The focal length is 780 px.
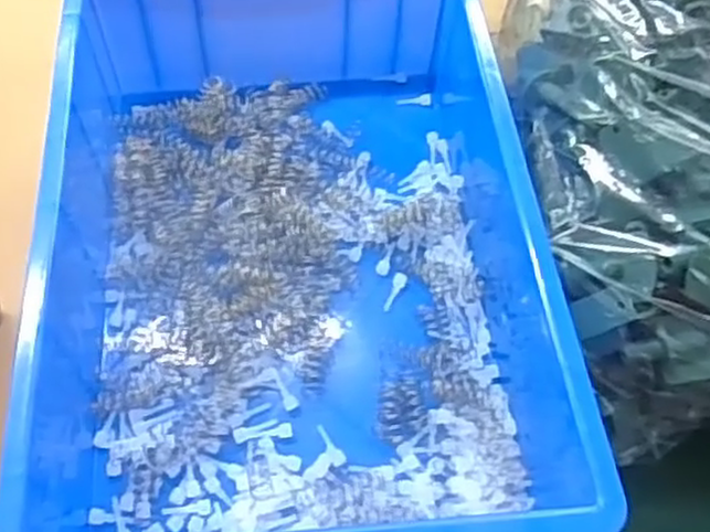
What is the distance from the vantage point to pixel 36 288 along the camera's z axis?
0.960 ft

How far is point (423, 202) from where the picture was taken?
40.8 centimetres

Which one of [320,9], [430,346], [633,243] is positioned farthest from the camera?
[320,9]

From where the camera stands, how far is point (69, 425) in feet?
1.11

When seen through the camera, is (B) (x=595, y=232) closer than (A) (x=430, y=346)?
Yes

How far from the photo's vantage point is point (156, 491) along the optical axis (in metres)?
0.33

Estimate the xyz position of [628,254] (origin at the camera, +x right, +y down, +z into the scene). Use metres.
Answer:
(0.107, -0.005, 0.316)

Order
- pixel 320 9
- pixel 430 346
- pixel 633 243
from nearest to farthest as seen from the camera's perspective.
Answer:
pixel 633 243
pixel 430 346
pixel 320 9

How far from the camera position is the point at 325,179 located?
41.0cm

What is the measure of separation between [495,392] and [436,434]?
1.28 inches

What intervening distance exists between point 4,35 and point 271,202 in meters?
0.24

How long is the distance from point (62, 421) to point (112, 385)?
2.6cm

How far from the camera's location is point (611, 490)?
0.870ft

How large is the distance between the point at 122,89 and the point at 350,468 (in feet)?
0.83

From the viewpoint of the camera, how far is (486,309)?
378mm

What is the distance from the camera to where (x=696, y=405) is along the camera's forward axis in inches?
13.13

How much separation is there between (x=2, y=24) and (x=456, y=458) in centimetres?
40.0

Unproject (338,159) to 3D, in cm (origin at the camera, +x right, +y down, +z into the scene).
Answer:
(-0.9, -5.8, 41.9)

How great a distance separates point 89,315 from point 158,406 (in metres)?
0.06

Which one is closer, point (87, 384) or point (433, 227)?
point (87, 384)

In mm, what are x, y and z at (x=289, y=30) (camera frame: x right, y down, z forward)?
(-37, -132, 429)

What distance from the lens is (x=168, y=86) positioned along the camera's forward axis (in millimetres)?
451
